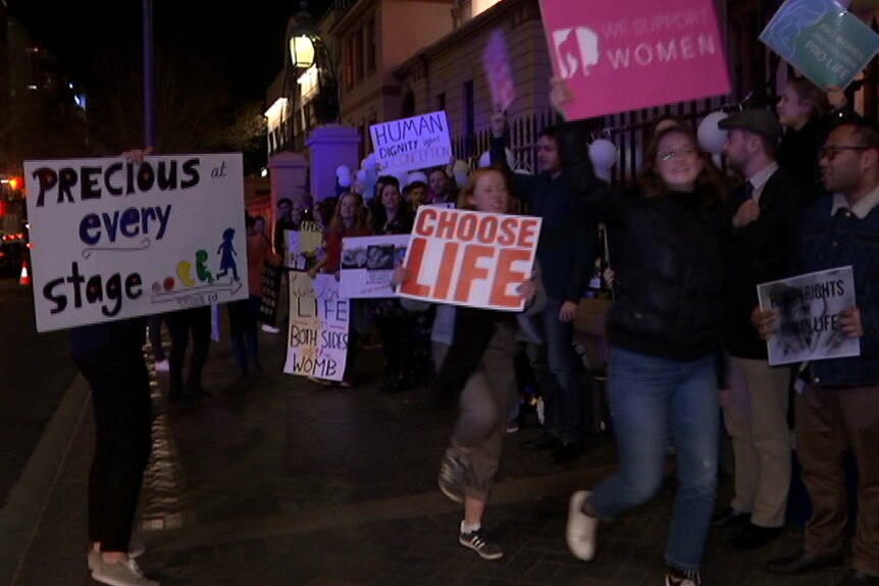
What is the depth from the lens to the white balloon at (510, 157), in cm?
893.8
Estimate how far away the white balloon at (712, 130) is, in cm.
599.6
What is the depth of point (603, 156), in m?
7.762
